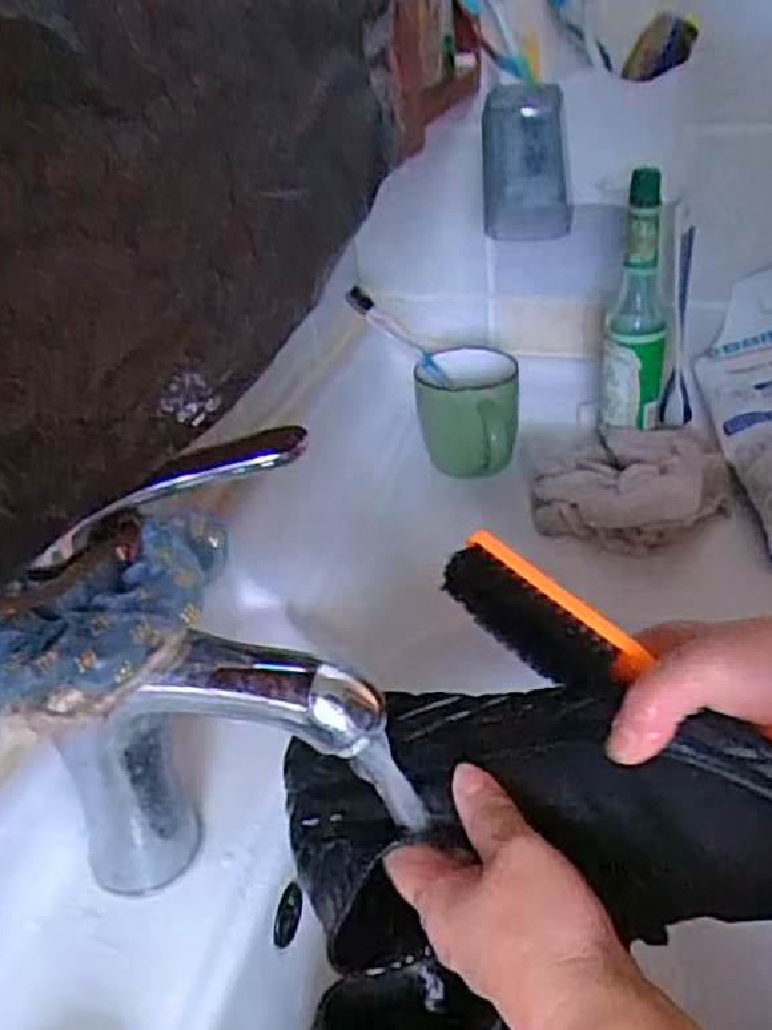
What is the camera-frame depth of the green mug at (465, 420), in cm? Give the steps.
Edge pixels: (465, 346), (465, 478)
Actual span across the line of sight ≈ 11.3 cm
Span in pixels = 478 − 346 = 132 px
Focal length ≈ 870 px
Distance from the camera = focal length × actual span ÷ span in pixels = 870 × 11.3 ÷ 132 = 74.5 cm
